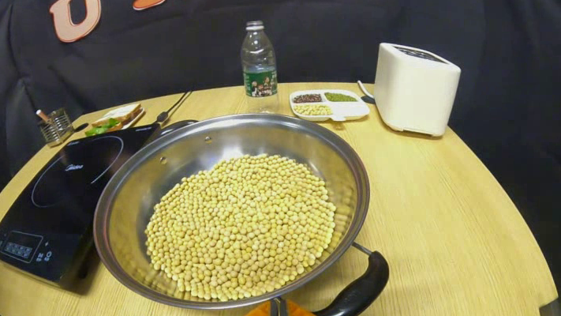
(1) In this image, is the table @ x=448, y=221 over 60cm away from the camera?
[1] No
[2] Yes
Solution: 1
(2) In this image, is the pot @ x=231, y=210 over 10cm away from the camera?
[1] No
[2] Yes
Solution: 2
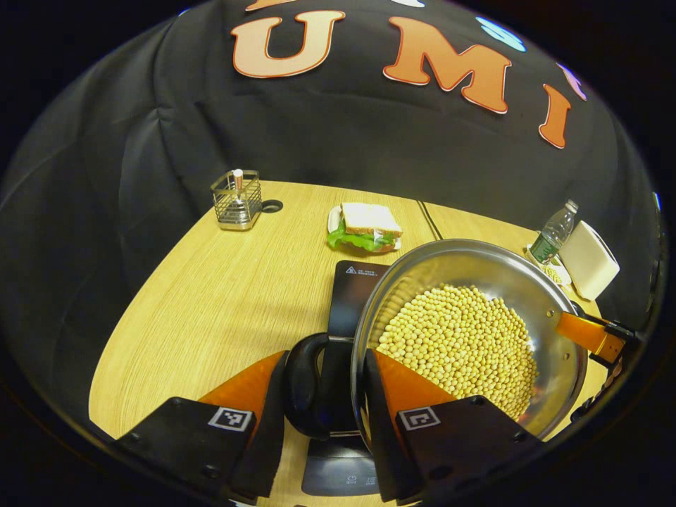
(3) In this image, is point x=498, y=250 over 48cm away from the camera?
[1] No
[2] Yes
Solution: 1
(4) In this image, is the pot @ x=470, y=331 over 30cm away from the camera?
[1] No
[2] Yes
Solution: 1
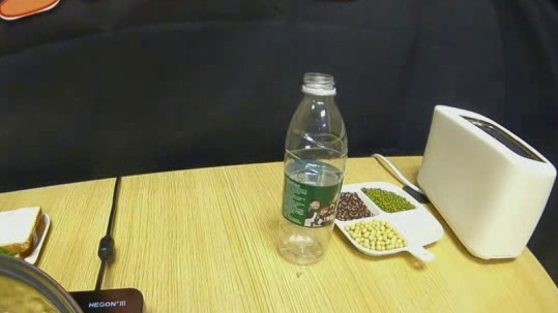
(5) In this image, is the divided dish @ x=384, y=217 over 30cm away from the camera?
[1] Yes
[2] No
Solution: 1
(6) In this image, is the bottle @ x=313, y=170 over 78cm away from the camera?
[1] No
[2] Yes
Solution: 1
